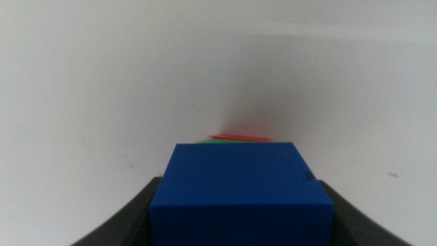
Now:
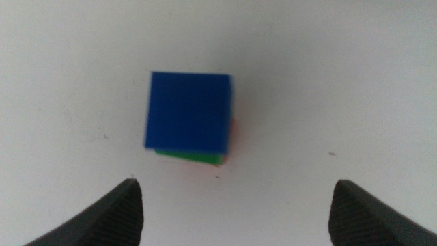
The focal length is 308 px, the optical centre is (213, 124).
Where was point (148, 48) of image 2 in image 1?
[174, 56]
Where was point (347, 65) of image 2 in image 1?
[414, 60]
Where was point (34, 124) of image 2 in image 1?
[56, 153]
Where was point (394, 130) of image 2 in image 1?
out of view
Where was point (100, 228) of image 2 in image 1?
on the gripper
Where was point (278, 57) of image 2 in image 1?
[330, 55]
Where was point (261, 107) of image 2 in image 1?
[312, 119]
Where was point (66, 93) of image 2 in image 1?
[87, 116]
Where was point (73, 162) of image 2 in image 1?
[104, 194]
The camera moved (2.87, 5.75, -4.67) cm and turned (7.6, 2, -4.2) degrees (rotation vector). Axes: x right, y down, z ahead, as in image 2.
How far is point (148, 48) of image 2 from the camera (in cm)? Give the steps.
In image 1: (174, 56)
Lens distortion: small
With the camera's turn undone = (174, 56) rotated by (-7.6, -2, 4.2) degrees = (167, 95)
Disparity in y = 95 - 48 = 47 px
Pixels from centre = 95 - 124 = -29 px
Depth = (focal length * move down - pixels from centre * move ahead) / disparity = (308 * 5.75 - (-29) * (-4.67)) / 47 = (1771 - 135.43) / 47 = 1635.57 / 47 = 34.8 cm
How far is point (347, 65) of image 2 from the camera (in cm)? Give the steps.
In image 1: (414, 60)
Lens distortion: small
With the camera's turn undone = (414, 60) rotated by (-7.6, -2, 4.2) degrees = (399, 116)
Disparity in x = 399 - 347 = 52 px
Pixels from centre = 399 - 213 = 186 px
Depth = (focal length * move right - pixels from centre * move ahead) / disparity = (308 * 2.87 - 186 * (-4.67)) / 52 = (883.96 - (-868.62)) / 52 = 1752.58 / 52 = 33.7 cm
